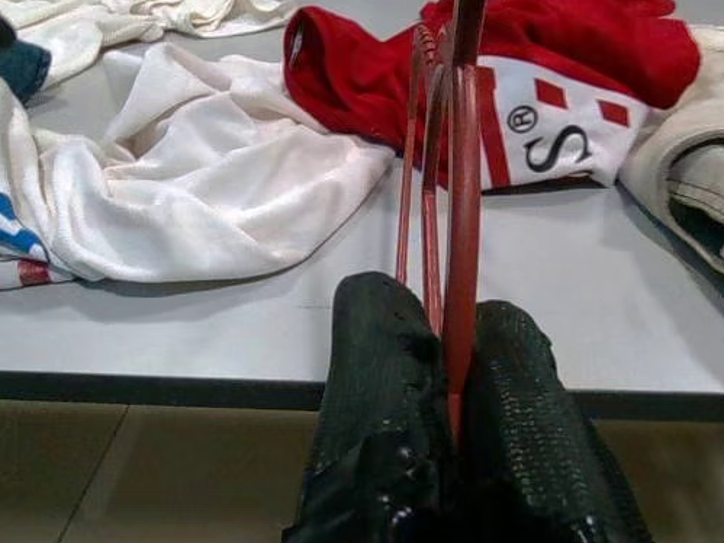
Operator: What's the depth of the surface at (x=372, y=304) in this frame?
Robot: 7.8 cm
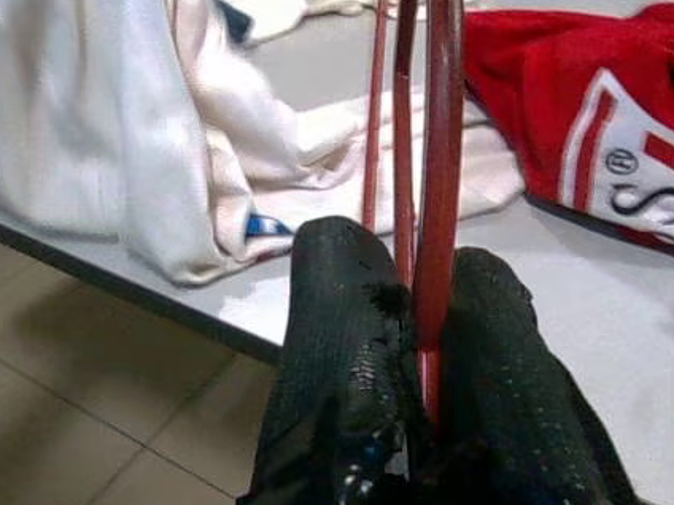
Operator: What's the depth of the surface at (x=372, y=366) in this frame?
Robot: 6.3 cm
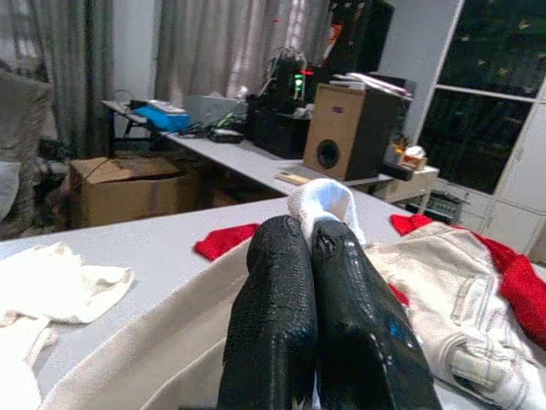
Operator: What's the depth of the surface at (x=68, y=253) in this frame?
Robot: 53.4 cm
